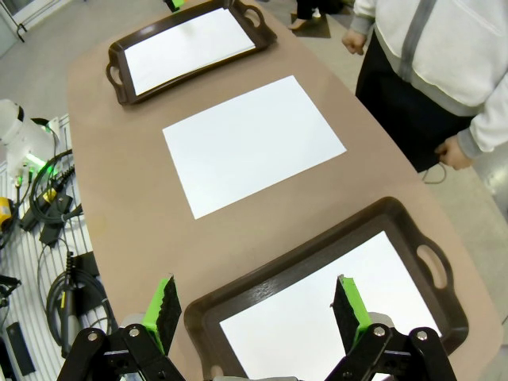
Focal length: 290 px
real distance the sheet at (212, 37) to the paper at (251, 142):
34 centimeters
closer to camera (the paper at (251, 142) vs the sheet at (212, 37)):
the paper
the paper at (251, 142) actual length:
30 centimeters
